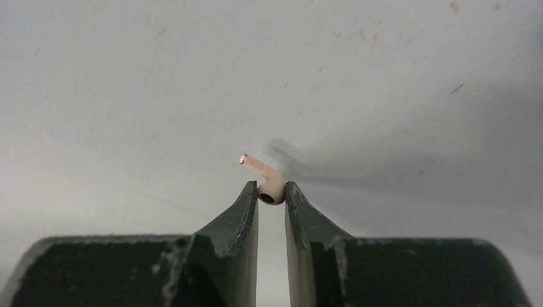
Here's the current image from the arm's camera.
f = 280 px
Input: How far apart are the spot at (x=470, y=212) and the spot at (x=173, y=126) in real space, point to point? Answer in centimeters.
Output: 18.5
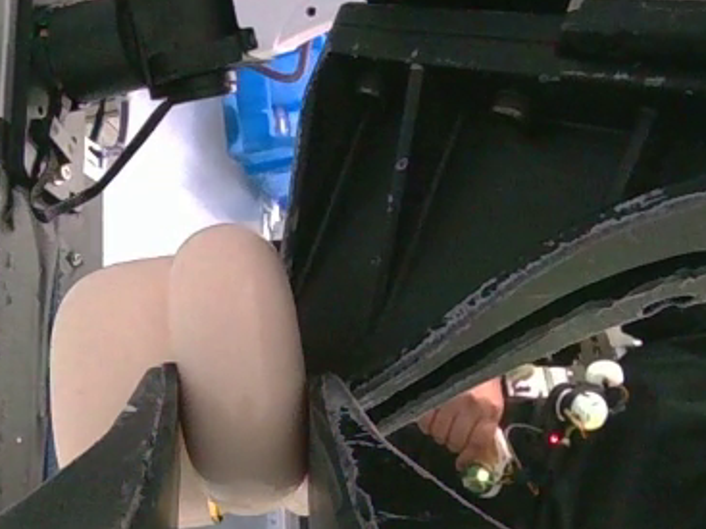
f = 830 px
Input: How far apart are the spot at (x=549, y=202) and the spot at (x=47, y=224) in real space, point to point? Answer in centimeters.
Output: 41.5
